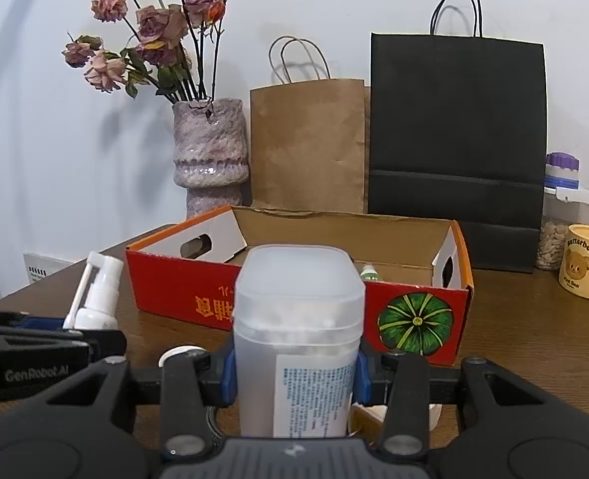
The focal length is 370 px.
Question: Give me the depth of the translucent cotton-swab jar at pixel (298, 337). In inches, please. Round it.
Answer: 4 inches

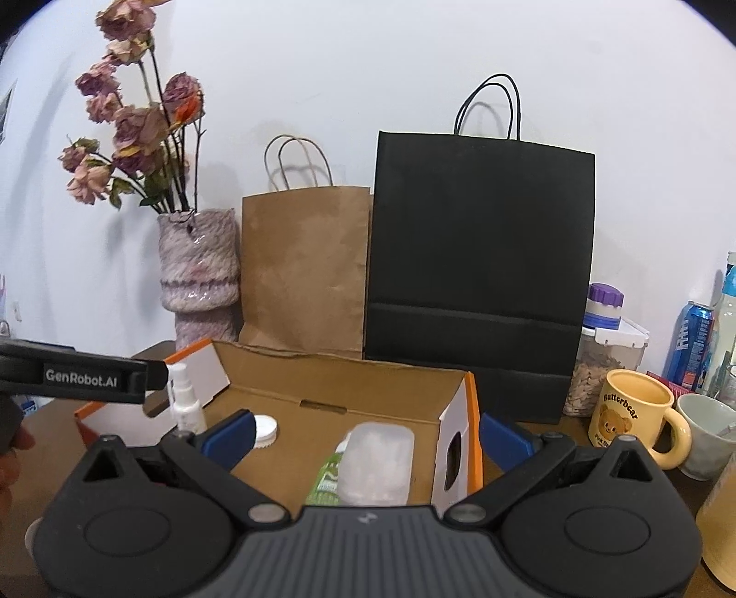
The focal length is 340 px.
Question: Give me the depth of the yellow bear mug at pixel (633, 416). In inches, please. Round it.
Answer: 11 inches

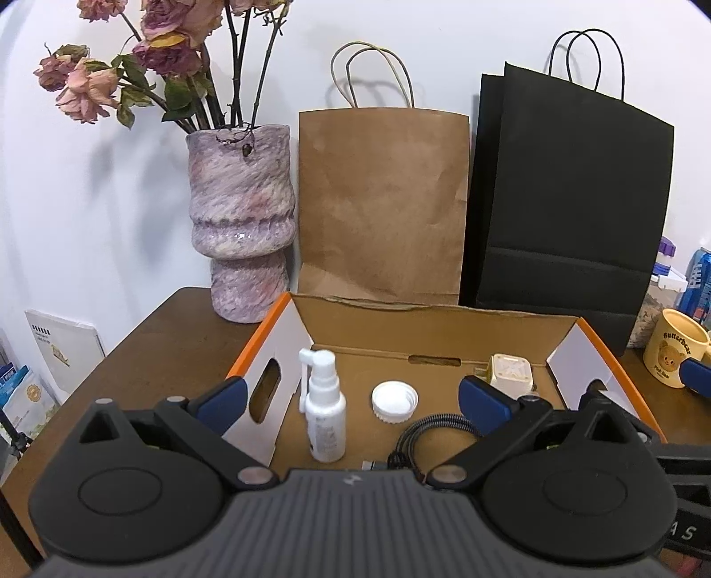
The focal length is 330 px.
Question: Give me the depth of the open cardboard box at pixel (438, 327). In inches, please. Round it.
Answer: 13 inches

